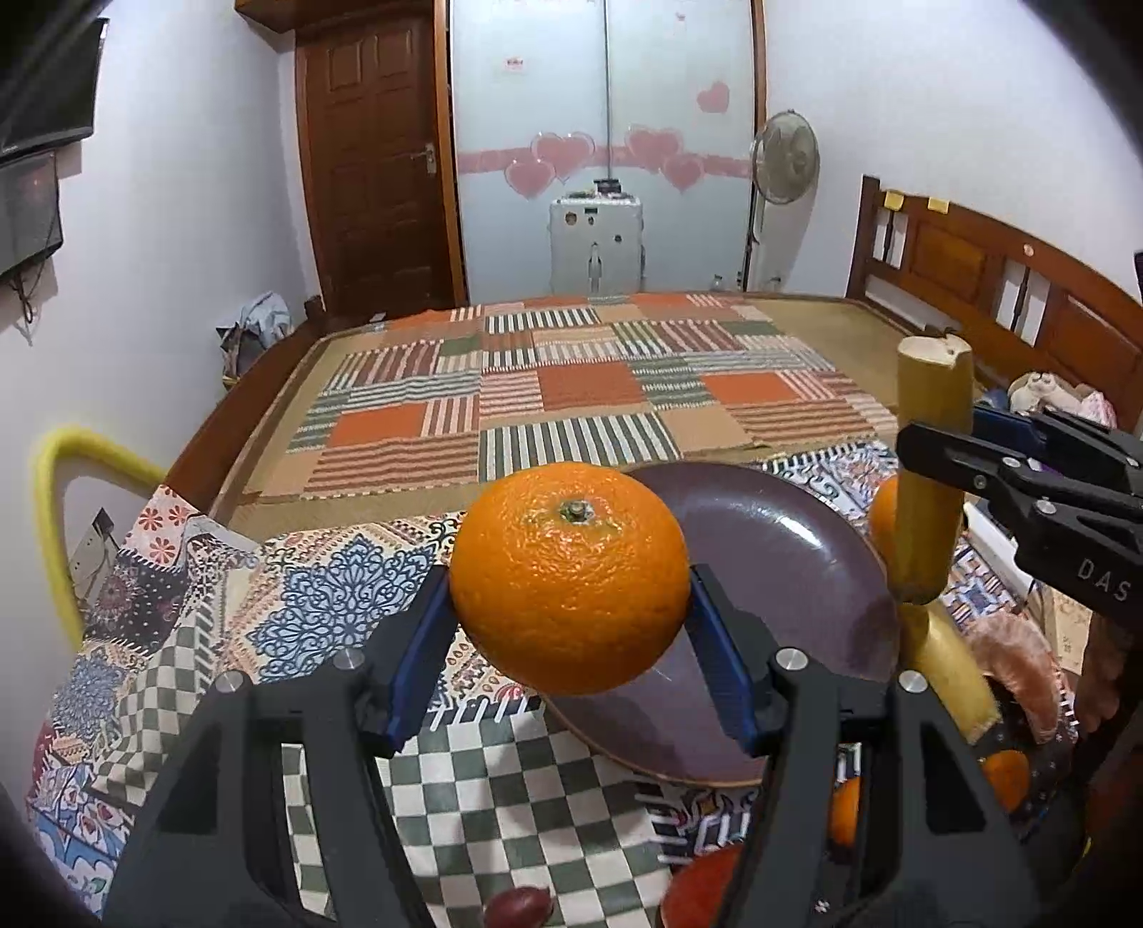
1. To get the dark purple plate near (784, 555) more centred, should the arm rotate the camera a bit left?
No
2. If the image were rotated by four quarter turns, would the dark purple plate near (784, 555) sit on the left or right?
Right
